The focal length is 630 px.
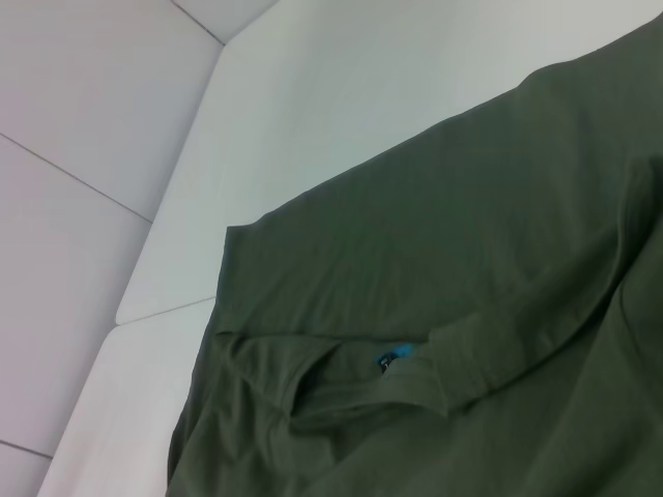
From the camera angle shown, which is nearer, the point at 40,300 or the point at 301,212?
the point at 301,212

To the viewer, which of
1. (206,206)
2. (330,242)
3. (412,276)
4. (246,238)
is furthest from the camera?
(206,206)

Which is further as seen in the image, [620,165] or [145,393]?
[145,393]

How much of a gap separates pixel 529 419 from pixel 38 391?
0.744 meters

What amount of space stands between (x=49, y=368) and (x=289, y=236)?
1.521 ft

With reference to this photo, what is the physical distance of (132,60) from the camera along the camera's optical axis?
1075mm

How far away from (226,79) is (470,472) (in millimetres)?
903

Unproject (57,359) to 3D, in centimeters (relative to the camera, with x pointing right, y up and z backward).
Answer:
(-39.9, -15.6, -90.4)

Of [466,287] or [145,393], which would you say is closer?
[466,287]

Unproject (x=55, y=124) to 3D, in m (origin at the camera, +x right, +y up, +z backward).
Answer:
(-0.428, 0.191, -0.962)

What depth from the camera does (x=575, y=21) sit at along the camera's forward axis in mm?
516

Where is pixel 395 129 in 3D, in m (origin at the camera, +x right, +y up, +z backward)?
(0.058, 0.121, -0.630)

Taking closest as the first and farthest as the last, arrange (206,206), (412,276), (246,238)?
1. (412,276)
2. (246,238)
3. (206,206)

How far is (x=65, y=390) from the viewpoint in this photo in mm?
903

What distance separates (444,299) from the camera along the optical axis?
0.454 meters

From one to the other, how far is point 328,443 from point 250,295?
23.4 centimetres

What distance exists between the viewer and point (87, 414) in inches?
32.98

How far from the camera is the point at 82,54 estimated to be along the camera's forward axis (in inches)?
39.81

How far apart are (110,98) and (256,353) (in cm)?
63.1

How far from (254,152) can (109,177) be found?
11.47 inches

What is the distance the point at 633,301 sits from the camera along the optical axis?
0.343m

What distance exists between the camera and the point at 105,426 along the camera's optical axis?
0.782 m

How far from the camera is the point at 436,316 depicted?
451 mm
